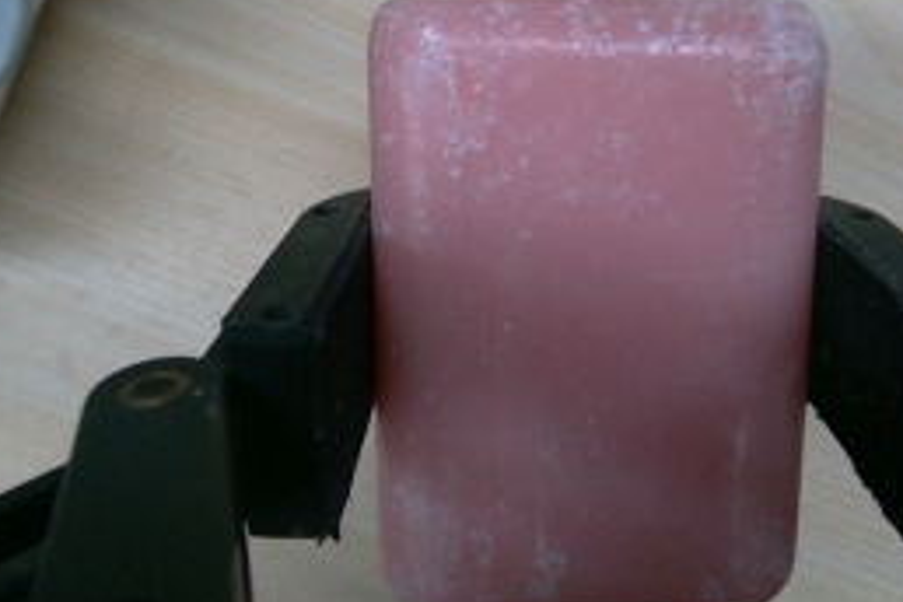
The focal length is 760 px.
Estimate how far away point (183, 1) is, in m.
0.159
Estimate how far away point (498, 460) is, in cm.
8.1
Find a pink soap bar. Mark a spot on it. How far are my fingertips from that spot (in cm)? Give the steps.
Where the fingertips would meet: at (576, 243), depth: about 11.2 cm
Pink soap bar: at (596, 120), depth: about 7.8 cm
Ahead = object depth - fingertip depth = 7.8 - 11.2 = -3.4 cm
Right of the fingertips: about -0.1 cm
Down from the fingertips: about -1.4 cm
Total distance = sqrt(ahead^2 + right^2 + down^2) = sqrt((-3.4)^2 + (-0.1)^2 + (-1.4)^2) = 3.7 cm
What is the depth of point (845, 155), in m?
0.163
